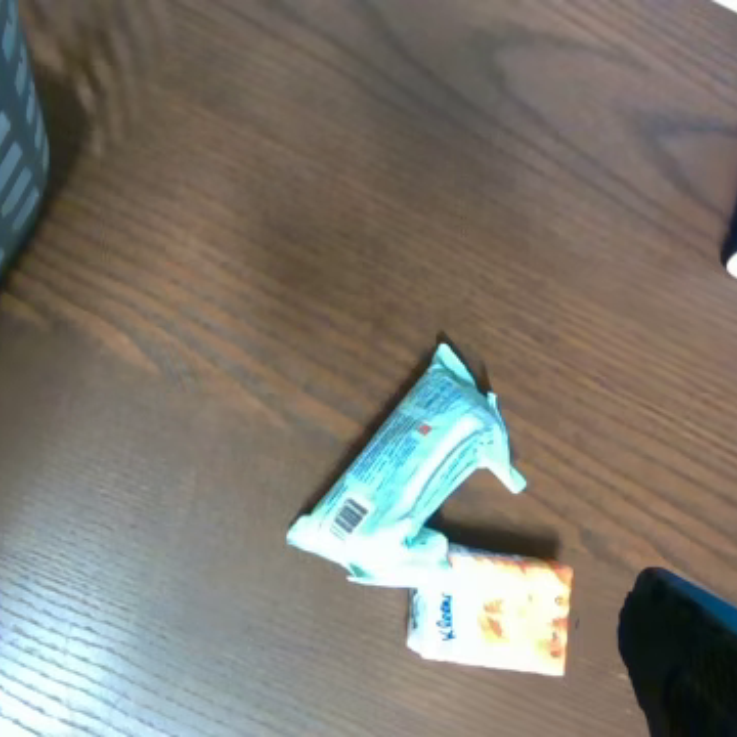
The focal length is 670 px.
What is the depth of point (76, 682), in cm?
31.8
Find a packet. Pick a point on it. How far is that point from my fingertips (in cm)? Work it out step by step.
Where the fingertips would meet: at (294, 605), depth ≈ 9.5 cm
Packet: at (441, 439), depth ≈ 31.5 cm
Ahead = object depth - fingertip depth = 31.5 - 9.5 = 22.0 cm
Right of the fingertips ≈ 6.7 cm
Down from the fingertips ≈ -0.1 cm
Straight-line distance = √(ahead² + right² + down²) = √(22.0² + 6.7² + (-0.1)²) = 23.0 cm
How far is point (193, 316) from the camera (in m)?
0.345
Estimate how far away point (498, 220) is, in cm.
37.7
